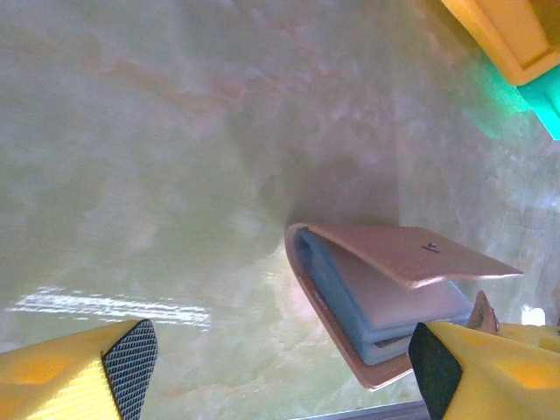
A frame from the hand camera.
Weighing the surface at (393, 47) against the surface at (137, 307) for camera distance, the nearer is the surface at (137, 307).
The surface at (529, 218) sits 39.0 centimeters from the camera.
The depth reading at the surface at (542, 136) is 36.2 centimeters.
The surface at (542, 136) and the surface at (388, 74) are 27.1 centimeters apart.
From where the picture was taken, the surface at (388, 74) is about 19.9 centimeters away.
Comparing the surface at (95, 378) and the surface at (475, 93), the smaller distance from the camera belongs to the surface at (95, 378).
